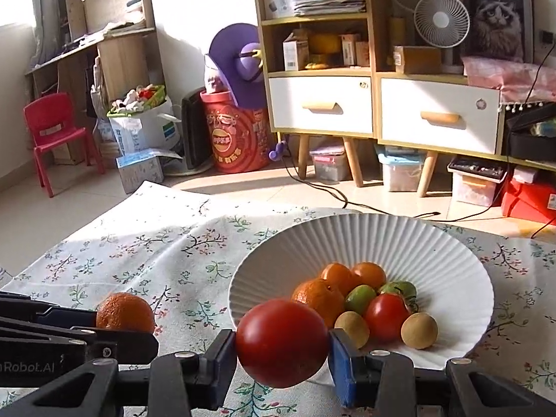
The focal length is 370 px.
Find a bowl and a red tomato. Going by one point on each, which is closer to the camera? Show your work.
Bowl: at (384, 241), depth ≈ 33.8 cm
Red tomato: at (281, 342), depth ≈ 12.1 cm
Depths: 12.1 < 33.8
Closer to the camera: red tomato
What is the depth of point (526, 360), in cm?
22.4
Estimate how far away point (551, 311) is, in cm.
25.9
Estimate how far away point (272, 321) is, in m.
0.124
